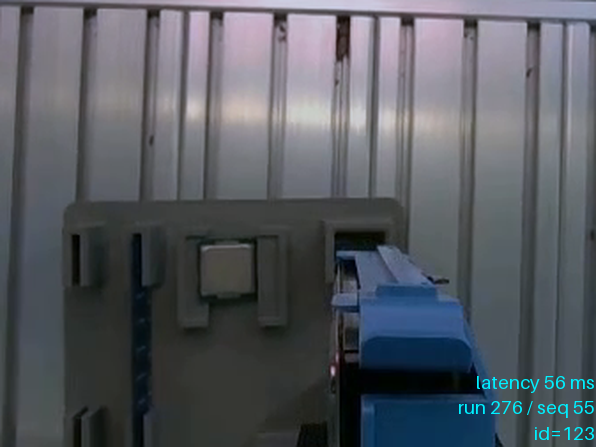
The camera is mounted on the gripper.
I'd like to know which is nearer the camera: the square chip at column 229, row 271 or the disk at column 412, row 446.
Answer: disk
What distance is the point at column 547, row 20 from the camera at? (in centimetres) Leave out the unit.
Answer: 42.8
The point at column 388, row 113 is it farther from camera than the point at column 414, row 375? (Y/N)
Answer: Y.
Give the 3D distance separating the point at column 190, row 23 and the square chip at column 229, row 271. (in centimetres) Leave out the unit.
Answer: 15.7
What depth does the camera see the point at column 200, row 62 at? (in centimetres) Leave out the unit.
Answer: 44.1
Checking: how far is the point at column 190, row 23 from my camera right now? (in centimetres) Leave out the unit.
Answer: 44.0
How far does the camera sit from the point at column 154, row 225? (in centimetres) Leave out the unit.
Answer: 42.6
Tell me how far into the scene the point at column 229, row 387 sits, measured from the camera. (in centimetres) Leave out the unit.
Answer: 43.5
